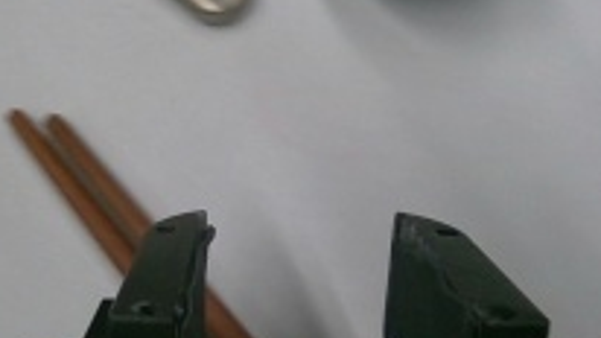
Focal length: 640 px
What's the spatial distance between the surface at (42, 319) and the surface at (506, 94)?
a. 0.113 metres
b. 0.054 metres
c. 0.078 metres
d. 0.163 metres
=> a
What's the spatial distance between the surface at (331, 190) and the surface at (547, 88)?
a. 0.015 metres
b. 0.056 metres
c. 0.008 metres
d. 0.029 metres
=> b
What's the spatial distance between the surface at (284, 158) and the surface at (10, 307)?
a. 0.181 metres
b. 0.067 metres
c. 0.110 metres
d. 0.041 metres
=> b
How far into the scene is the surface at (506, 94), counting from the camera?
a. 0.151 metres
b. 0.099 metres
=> a
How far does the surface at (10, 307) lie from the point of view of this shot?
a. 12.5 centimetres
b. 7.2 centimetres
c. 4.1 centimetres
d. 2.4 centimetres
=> a
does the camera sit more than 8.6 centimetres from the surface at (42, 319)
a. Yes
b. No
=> a
